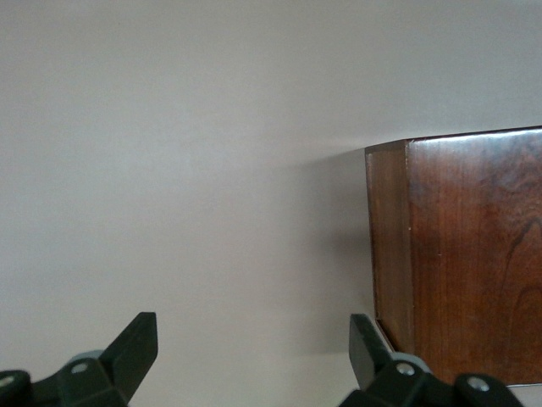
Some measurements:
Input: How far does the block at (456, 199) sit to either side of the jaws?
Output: 24 centimeters right
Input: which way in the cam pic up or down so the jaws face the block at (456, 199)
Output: Up
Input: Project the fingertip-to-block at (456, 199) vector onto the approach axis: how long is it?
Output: 25 centimeters
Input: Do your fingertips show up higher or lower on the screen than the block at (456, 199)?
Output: Lower
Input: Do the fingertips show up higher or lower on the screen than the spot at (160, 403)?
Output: Higher
